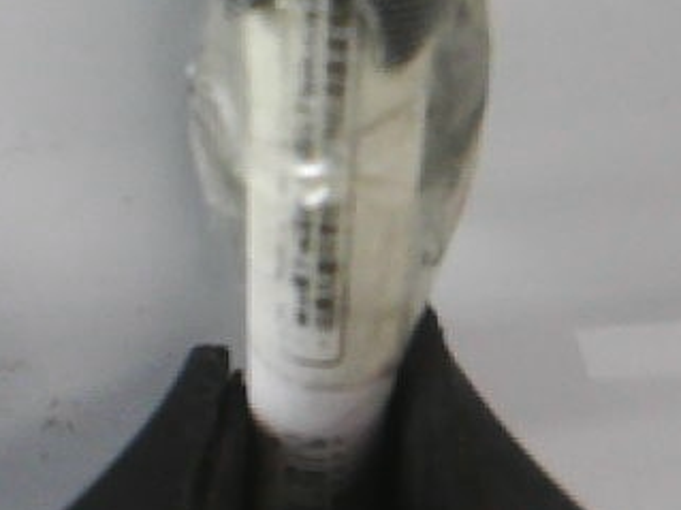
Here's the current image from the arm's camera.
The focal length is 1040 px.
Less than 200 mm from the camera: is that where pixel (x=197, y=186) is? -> yes
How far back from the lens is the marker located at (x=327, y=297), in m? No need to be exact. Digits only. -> 0.09
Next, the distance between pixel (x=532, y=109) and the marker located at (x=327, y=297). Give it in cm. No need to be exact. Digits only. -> 5
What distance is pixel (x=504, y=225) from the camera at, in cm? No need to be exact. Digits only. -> 14
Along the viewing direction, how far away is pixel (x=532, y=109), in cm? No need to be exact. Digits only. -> 13
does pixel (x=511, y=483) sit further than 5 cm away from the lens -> yes
